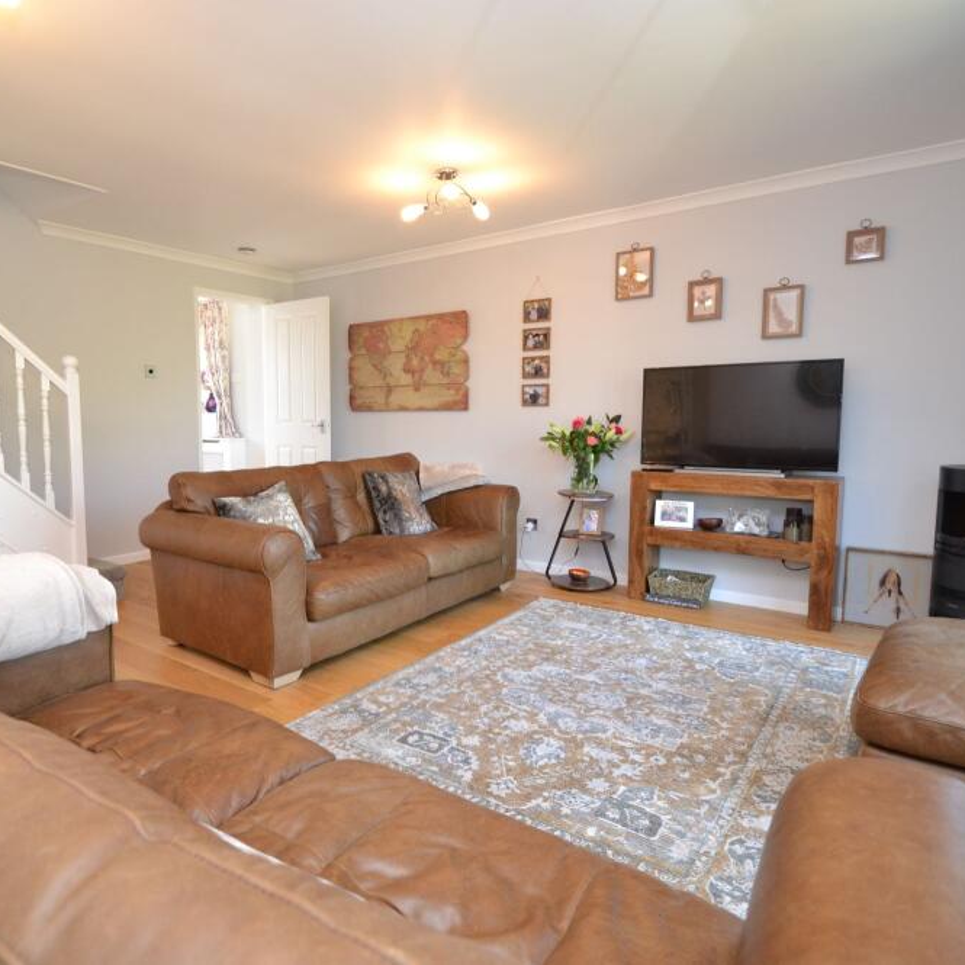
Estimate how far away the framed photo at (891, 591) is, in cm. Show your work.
Endpoints: (841, 587), (930, 587)
True span ≈ 44.7 cm
Span in the image = 930 - 841 = 89 px
Focal length ≈ 620 px
Depth = focal length * true span / span in the image = 620 * 44.7 / 89 = 311.4 cm
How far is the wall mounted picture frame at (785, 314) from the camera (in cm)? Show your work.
Endpoints: (783, 283), (783, 339)
True span ≈ 29.4 cm
Span in the image = 339 - 283 = 56 px
Depth = focal length * true span / span in the image = 620 * 29.4 / 56 = 325.5 cm
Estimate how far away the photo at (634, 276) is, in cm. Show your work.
Endpoints: (635, 245), (634, 300)
True span ≈ 32.5 cm
Span in the image = sqrt((635 - 634)^2 + (300 - 245)^2) = 55 px
Depth = focal length * true span / span in the image = 620 * 32.5 / 55 = 366.4 cm
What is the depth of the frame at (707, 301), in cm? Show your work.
Endpoints: (705, 275), (705, 321)
True span ≈ 26.3 cm
Span in the image = 321 - 275 = 46 px
Depth = focal length * true span / span in the image = 620 * 26.3 / 46 = 354.5 cm
